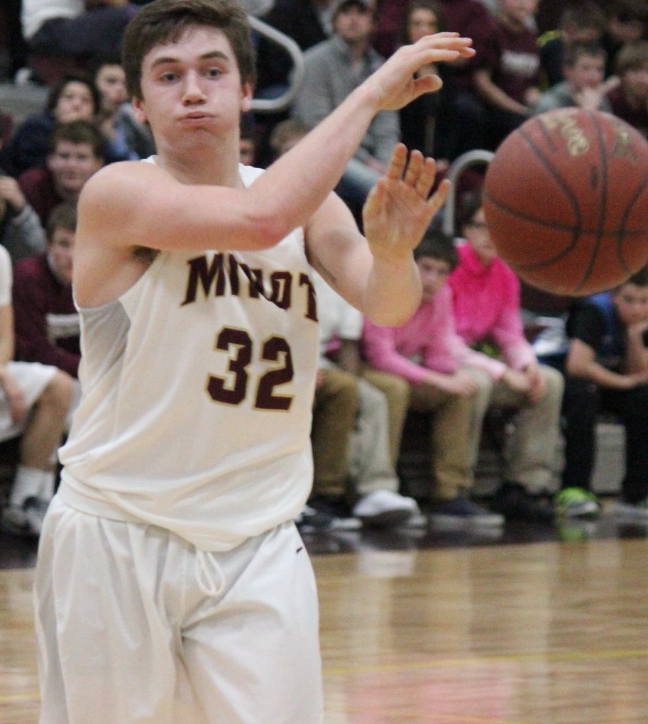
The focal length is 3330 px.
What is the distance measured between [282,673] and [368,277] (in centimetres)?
71

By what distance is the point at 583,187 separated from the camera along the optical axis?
10.5 meters

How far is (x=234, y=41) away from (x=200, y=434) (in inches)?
26.5

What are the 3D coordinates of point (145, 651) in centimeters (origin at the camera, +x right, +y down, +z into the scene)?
(-28, 46, 523)

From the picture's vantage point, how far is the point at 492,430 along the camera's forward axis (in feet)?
59.6

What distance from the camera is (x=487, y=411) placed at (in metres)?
17.7

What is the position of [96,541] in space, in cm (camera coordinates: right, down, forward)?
(-36, 29, 533)

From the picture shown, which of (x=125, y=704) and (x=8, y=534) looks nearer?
(x=125, y=704)

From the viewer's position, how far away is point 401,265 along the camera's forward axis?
17.6ft

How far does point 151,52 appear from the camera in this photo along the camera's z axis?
543 centimetres

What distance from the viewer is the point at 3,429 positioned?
14.3 metres

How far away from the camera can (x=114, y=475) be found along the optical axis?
5.38 metres

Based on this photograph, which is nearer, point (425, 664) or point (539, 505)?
point (425, 664)

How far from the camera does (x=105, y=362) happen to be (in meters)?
5.44

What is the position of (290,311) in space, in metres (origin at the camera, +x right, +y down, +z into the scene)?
(-0.05, -0.08, 5.40)

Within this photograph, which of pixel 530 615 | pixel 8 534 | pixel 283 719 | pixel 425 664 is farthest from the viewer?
pixel 8 534

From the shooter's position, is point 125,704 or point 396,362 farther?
point 396,362

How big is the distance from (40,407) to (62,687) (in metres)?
8.95

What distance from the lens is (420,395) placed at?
16.6 m

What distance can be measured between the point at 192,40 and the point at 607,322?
1263cm

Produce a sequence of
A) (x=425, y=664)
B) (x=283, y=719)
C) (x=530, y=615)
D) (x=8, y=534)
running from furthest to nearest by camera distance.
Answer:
1. (x=8, y=534)
2. (x=530, y=615)
3. (x=425, y=664)
4. (x=283, y=719)

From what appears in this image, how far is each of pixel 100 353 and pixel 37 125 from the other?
1138 centimetres

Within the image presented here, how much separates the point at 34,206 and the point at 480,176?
482cm
